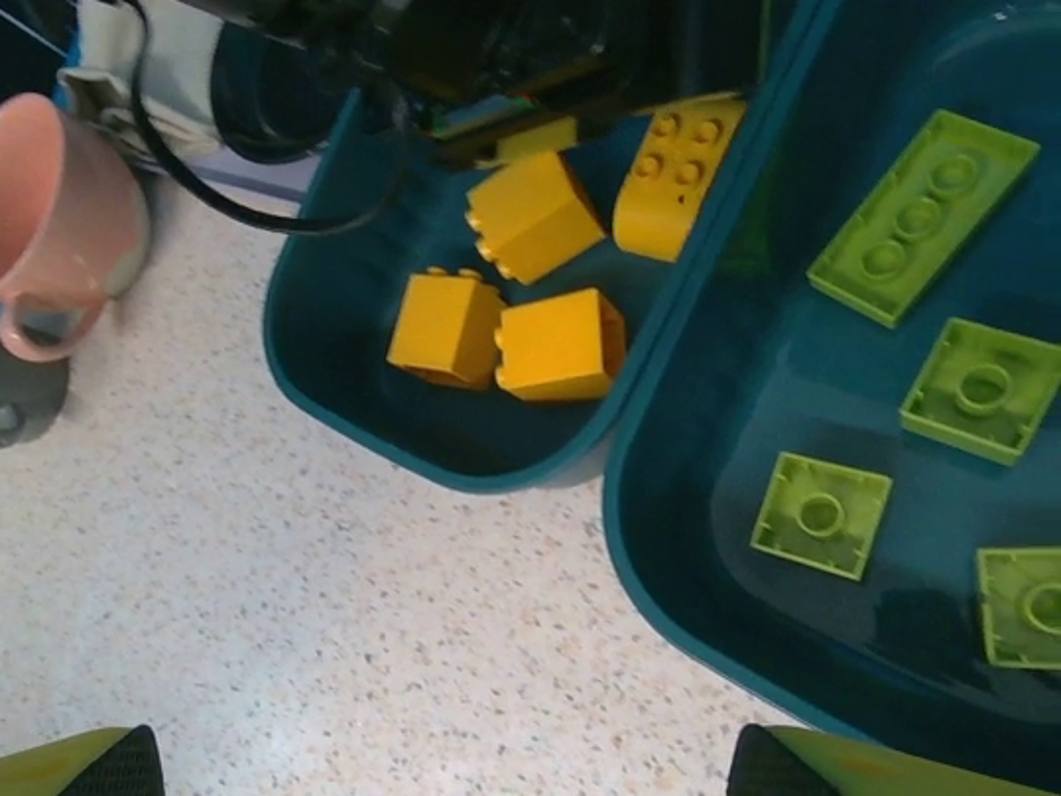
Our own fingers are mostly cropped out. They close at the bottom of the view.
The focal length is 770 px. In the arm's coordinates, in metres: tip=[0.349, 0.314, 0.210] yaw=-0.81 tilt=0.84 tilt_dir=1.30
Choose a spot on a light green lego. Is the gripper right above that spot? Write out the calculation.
Light green lego: at (821, 509)
Spot straight below the gripper: (738, 698)
Error right in the picture ~ 0.034 m
Error up in the picture ~ 0.057 m
Picture right, in the arm's axes = (cos(yaw), sin(yaw)) = (cos(-0.81), sin(-0.81)) = (0.689, -0.724)
Picture up, in the arm's axes = (-sin(yaw), cos(yaw)) = (0.724, 0.689)
Move = error right * picture right + error up * picture up = 0.034 * (0.689, -0.724) + 0.057 * (0.724, 0.689) = (0.065, 0.015) m
Goal = tip + move = (0.349, 0.314) + (0.065, 0.015) = (0.414, 0.329) m
Length of the move = sqrt(0.065**2 + 0.015**2) = 0.067 m
Lined up (within 0.02 m)? 0.067 >= 0.02, so no
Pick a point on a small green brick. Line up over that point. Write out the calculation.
Small green brick: at (1018, 580)
Spot straight below the gripper: (738, 698)
Error right in the picture ~ 0.080 m
Error up in the picture ~ 0.033 m
Picture right, in the arm's axes = (cos(yaw), sin(yaw)) = (cos(-0.81), sin(-0.81)) = (0.689, -0.724)
Picture up, in the arm's axes = (-sin(yaw), cos(yaw)) = (0.724, 0.689)
Move = error right * picture right + error up * picture up = 0.080 * (0.689, -0.724) + 0.033 * (0.724, 0.689) = (0.079, -0.035) m
Goal = tip + move = (0.349, 0.314) + (0.079, -0.035) = (0.428, 0.279) m
Length of the move = sqrt(0.079**2 + (-0.035)**2) = 0.086 m
Lined up already (within 0.02 m)? 0.086 >= 0.02, so no
